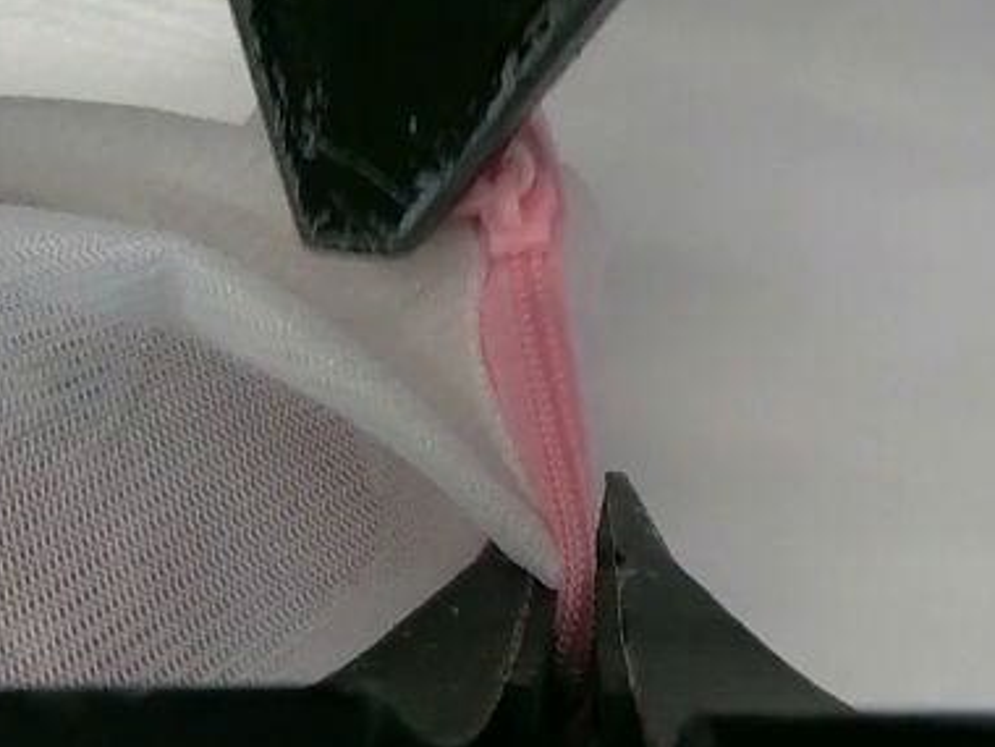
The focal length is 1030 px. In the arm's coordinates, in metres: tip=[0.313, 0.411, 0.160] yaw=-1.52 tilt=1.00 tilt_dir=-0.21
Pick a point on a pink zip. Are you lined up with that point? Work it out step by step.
Pink zip: at (535, 344)
Going straight down, the gripper lands at: (385, 475)
Offset right in the image ≈ -0.020 m (as if seen from straight overhead; perspective puts the point's pixel right of the landing spot)
Offset up in the image ≈ 0.019 m
Image right, in the arm's axes = (cos(yaw), sin(yaw)) = (cos(-1.52), sin(-1.52)) = (0.051, -0.999)
Image up, in the arm's axes = (-sin(yaw), cos(yaw)) = (0.999, 0.051)
Move = offset right × image right + offset up × image up = -0.020 × (0.051, -0.999) + 0.019 × (0.999, 0.051) = (0.018, 0.021) m
New position = tip + move = (0.313, 0.411) + (0.018, 0.021) = (0.331, 0.432) m
Length of the move = √(0.018² + 0.021²) = 0.028 m
Lined up (within 0.02 m)? 0.028 ≥ 0.02, so no
